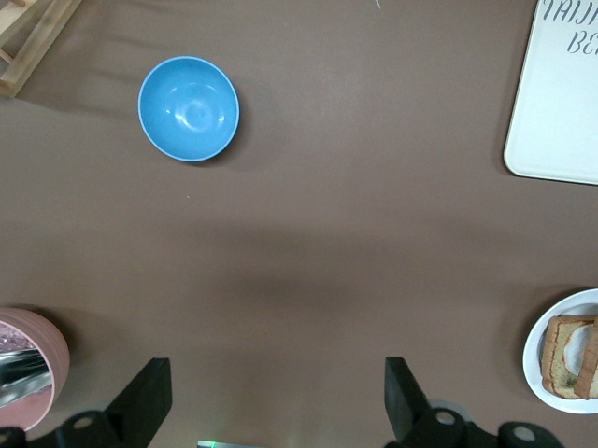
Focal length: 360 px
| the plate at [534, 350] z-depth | 59.4 centimeters |
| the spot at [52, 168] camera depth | 55.2 centimeters |
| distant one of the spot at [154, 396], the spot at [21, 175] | the spot at [21, 175] |
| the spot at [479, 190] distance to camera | 55.8 centimeters |
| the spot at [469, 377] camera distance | 62.4 centimeters |
